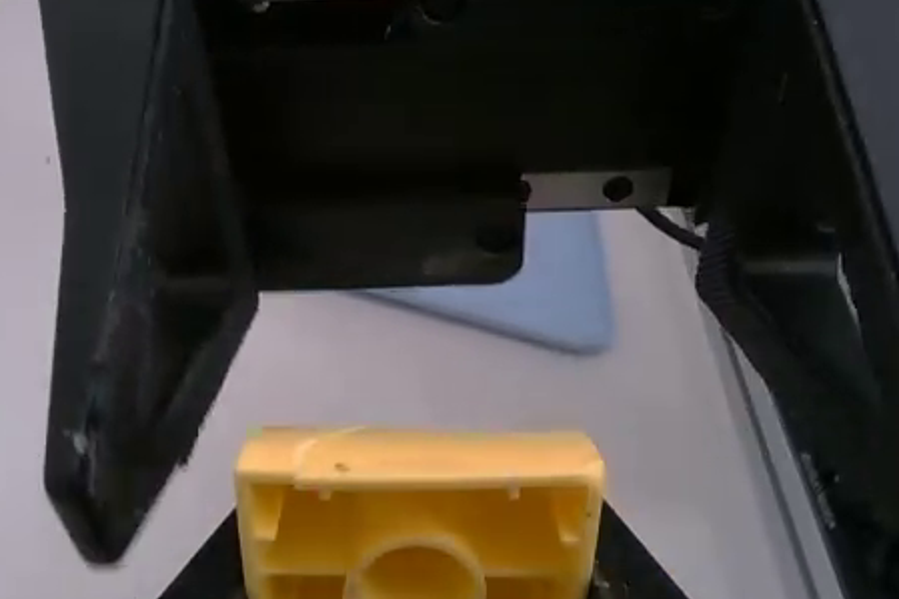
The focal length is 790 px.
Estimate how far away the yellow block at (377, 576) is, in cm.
7.3
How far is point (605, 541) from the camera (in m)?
0.077
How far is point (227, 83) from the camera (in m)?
0.131
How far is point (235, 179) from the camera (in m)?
0.142
